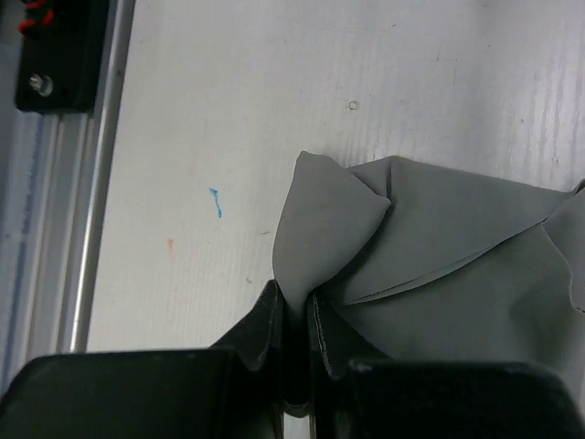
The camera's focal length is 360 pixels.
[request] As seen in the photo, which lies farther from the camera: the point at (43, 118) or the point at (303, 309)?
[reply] the point at (43, 118)
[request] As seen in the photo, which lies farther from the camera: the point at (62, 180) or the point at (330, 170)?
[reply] the point at (62, 180)
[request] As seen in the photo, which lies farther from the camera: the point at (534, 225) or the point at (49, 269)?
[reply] the point at (49, 269)
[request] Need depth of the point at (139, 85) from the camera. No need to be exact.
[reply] around 209mm
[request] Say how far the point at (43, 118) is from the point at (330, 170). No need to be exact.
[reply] around 213mm
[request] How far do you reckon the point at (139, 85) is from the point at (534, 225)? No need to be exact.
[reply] around 211mm
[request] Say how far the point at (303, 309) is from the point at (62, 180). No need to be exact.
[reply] around 196mm
